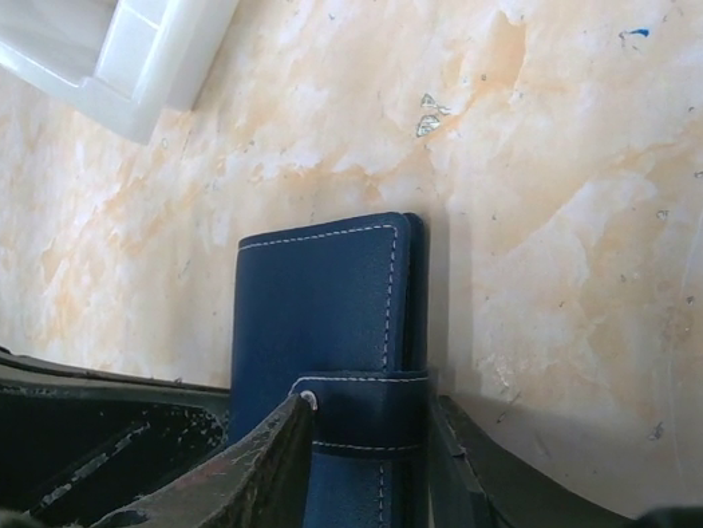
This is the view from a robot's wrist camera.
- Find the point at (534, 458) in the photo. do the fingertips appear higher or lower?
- higher
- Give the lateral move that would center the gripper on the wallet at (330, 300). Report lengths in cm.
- 1.2 cm left
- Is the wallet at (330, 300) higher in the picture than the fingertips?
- yes
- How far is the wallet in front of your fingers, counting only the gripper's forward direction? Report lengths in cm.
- 2.8 cm
